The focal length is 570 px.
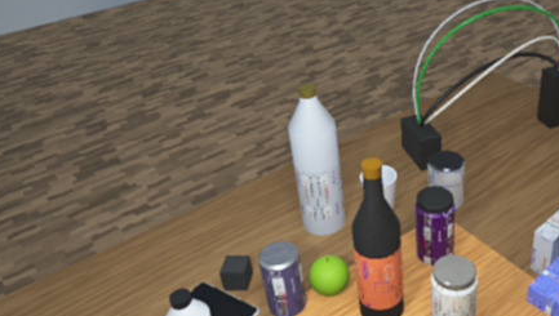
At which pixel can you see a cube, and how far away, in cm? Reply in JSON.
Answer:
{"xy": [236, 272], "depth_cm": 104.3}

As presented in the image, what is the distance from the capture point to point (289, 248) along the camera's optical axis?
37.61 inches

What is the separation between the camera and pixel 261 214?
1.241 metres

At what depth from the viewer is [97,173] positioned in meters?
2.757

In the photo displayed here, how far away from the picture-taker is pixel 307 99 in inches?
40.08

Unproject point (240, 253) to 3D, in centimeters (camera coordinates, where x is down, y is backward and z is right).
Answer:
(18.7, -115.0, -7.1)

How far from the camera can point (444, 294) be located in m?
0.812

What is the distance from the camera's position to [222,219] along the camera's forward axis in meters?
1.247

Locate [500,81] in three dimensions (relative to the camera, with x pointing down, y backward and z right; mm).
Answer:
(-222, -1582, 647)

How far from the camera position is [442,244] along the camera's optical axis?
992mm

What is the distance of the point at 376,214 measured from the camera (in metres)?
0.832
